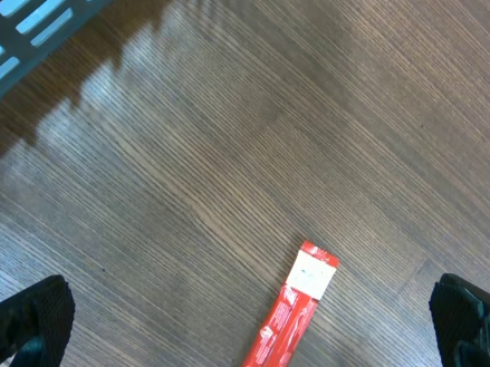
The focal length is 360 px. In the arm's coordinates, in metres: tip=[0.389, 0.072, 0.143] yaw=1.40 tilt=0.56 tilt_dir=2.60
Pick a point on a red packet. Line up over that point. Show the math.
Red packet: at (314, 268)
Where the gripper would land: (202, 229)
Error right in the image ≈ 0.078 m
Error up in the image ≈ -0.028 m
Image right, in the arm's axes = (cos(yaw), sin(yaw)) = (cos(1.40), sin(1.40)) = (0.170, 0.985)
Image up, in the arm's axes = (-sin(yaw), cos(yaw)) = (-0.985, 0.170)
Move = error right · image right + error up · image up = 0.078 · (0.170, 0.985) + (-0.028) · (-0.985, 0.170) = (0.041, 0.072) m
Target = tip + move = (0.389, 0.072) + (0.041, 0.072) = (0.430, 0.144) m
Distance to move = √(0.041² + 0.072²) = 0.083 m
Already lined up (within 0.02 m)? 0.083 ≥ 0.02, so no
